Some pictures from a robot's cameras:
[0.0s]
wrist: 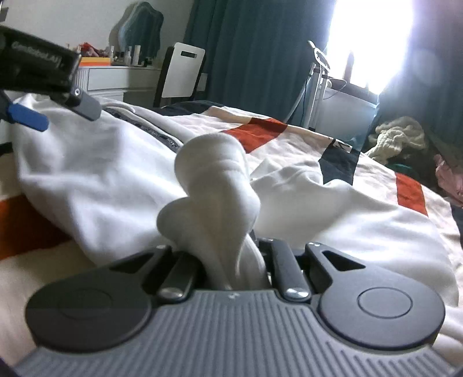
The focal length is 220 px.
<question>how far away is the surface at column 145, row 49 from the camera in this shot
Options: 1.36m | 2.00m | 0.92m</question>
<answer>1.36m</answer>
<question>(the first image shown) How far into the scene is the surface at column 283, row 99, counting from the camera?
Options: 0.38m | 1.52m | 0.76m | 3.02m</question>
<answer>1.52m</answer>
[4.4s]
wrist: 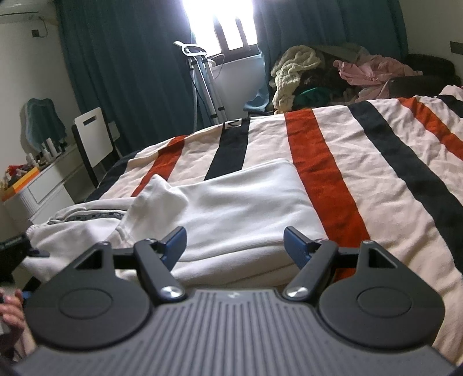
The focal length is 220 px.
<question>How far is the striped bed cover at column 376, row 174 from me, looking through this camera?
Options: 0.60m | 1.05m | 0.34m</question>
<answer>0.34m</answer>
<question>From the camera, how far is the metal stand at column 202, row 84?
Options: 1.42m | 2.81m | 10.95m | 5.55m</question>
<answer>1.42m</answer>
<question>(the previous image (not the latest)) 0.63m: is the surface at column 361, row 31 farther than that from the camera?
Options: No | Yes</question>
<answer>Yes</answer>
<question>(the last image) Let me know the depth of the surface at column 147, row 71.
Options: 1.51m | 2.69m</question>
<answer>1.51m</answer>
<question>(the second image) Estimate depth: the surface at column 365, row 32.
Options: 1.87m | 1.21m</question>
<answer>1.21m</answer>
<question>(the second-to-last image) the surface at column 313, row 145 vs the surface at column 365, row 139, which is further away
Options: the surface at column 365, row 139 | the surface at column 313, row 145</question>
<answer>the surface at column 365, row 139</answer>
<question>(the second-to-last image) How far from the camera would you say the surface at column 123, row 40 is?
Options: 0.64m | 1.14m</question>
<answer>1.14m</answer>
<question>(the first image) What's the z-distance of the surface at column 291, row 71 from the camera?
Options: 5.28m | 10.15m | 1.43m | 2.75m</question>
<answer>1.43m</answer>
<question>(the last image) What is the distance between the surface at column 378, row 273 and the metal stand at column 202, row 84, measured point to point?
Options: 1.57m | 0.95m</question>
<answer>1.57m</answer>
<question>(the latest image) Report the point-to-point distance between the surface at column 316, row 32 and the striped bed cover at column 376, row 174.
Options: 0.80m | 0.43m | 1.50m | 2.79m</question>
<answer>1.50m</answer>
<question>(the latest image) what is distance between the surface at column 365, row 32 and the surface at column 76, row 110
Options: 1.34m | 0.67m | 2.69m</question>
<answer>2.69m</answer>
